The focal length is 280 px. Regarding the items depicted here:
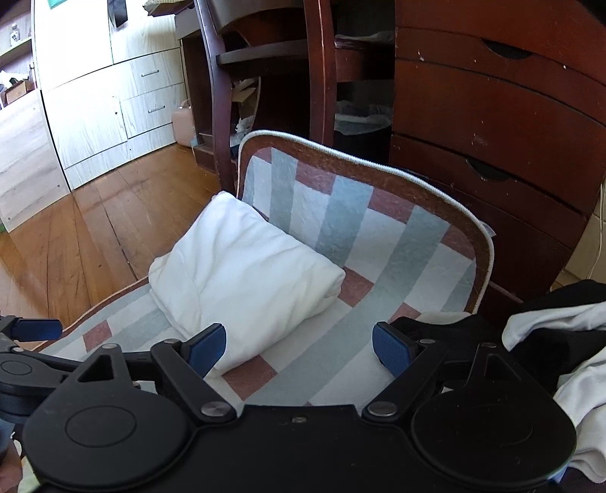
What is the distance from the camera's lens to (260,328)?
0.382 m

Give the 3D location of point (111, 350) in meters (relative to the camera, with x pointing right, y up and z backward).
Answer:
(-0.061, -0.028, -0.074)

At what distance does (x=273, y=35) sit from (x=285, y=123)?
29.8 centimetres

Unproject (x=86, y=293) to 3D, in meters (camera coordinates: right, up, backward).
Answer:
(-0.509, -0.072, -0.534)

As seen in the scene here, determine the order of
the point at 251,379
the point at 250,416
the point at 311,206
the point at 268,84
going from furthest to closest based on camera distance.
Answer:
the point at 268,84 → the point at 311,206 → the point at 251,379 → the point at 250,416

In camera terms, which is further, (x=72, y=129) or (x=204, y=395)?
(x=72, y=129)

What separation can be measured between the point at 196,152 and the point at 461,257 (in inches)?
39.19

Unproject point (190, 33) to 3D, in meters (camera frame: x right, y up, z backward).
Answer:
(-0.371, 0.783, -0.671)

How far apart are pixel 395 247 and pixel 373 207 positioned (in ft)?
0.258

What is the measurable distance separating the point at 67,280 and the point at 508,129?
968 mm

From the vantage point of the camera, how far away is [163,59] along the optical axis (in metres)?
1.082

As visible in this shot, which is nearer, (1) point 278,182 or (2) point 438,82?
(2) point 438,82

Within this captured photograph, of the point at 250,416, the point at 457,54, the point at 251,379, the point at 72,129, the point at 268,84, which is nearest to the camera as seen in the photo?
the point at 250,416

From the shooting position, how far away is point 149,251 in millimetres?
639

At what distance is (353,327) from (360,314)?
2.8 centimetres

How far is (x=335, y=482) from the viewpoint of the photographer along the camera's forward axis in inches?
1.47

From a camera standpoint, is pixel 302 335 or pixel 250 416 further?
pixel 302 335

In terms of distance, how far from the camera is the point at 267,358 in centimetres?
41.5

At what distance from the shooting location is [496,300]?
37.6 cm

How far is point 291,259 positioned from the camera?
451 millimetres

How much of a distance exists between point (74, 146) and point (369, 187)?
1.432m

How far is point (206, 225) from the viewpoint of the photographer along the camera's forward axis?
1.740 feet

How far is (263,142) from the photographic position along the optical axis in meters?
0.456
